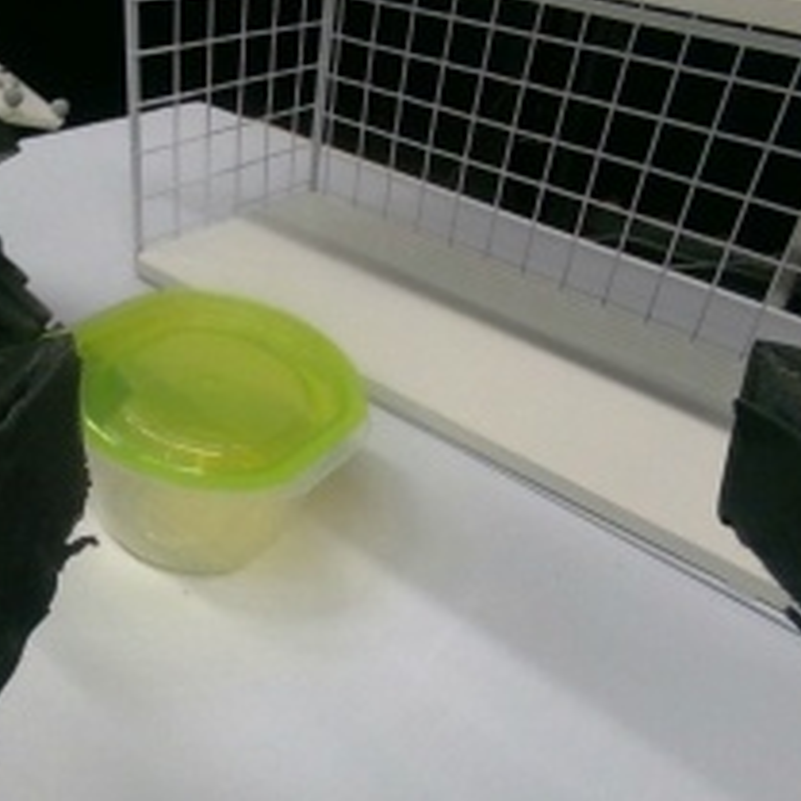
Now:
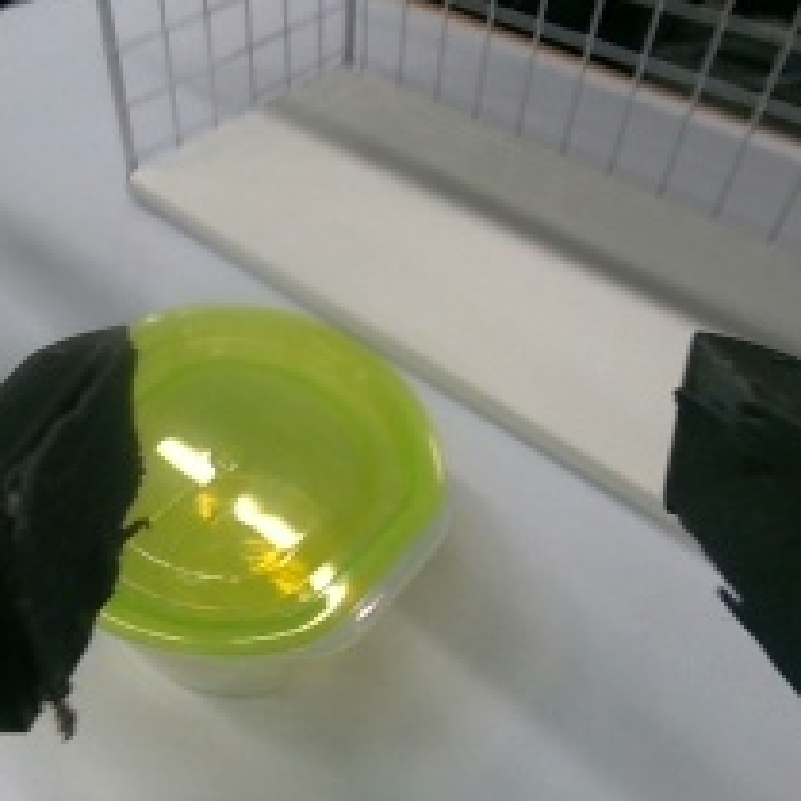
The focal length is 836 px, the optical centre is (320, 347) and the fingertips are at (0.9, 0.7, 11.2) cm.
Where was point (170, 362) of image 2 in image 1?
[156, 326]
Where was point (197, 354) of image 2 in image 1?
[180, 322]
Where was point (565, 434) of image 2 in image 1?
[496, 438]
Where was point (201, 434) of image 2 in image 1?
[176, 375]
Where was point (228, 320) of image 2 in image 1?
[210, 301]
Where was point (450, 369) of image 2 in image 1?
[395, 390]
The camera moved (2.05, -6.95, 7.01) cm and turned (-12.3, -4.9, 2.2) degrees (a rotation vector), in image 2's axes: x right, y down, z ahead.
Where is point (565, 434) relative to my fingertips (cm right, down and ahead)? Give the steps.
In image 1: (496, 438)
Lens distortion: small
Without the rotation = (496, 438) rotated by (12.3, 4.9, -2.2) degrees = (573, 249)
Parallax in y = 249 - 434 = -185 px
Pixels from centre = 249 - 347 = -98 px
Depth = (focal length * move down - pixels from centre * move ahead) / parallax = (836 * (-6.95) - (-98) * 7.01) / (-185) = (-5810.2 - (-686.98)) / (-185) = -5123.22 / (-185) = 27.7 cm
Right of the camera = (x - centre x) * depth / focal length = (565 - 320) * 27.7 / 836 = 8.1 cm
Down from the camera = (y - centre y) * depth / focal length = (434 - 347) * 27.7 / 836 = 2.9 cm
From the fingertips = (right, down, depth) - fingertips = (8.1, 2.9, 27.7) - (0.9, 0.7, 11.2) = (7.2, 2.2, 16.5) cm
Between the fingers? no
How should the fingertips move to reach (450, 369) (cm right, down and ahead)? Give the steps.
In image 1: (395, 390)
Lens distortion: small
Without the rotation = (395, 390) rotated by (12.3, 4.9, -2.2) degrees = (468, 204)
Parallax in y = 204 - 369 = -165 px
Pixels from centre = 204 - 347 = -143 px
Depth = (focal length * move down - pixels from centre * move ahead) / parallax = (836 * (-6.95) - (-143) * 7.01) / (-165) = (-5810.2 - (-1002.43)) / (-165) = -4807.77 / (-165) = 29.1 cm
Right of the camera = (x - centre x) * depth / focal length = (450 - 320) * 29.1 / 836 = 4.5 cm
Down from the camera = (y - centre y) * depth / focal length = (369 - 347) * 29.1 / 836 = 0.8 cm
From the fingertips = (right, down, depth) - fingertips = (4.5, 0.8, 29.1) - (0.9, 0.7, 11.2) = (3.6, 0.1, 17.9) cm
Between the fingers? no
